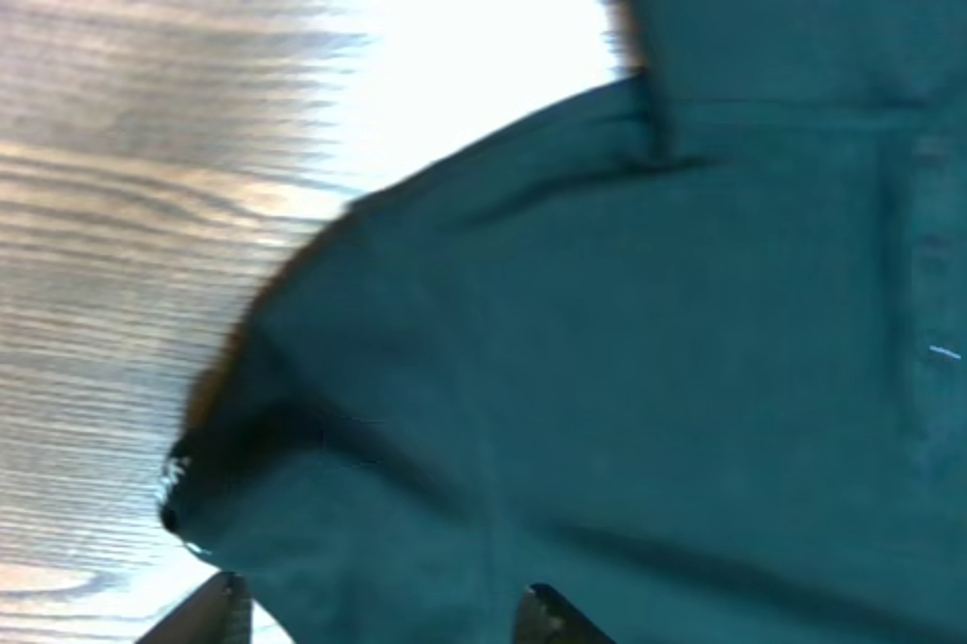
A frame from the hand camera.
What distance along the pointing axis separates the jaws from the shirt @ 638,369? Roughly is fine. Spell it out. One hundred fifty-five millimetres.
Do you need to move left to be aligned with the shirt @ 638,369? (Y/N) N.
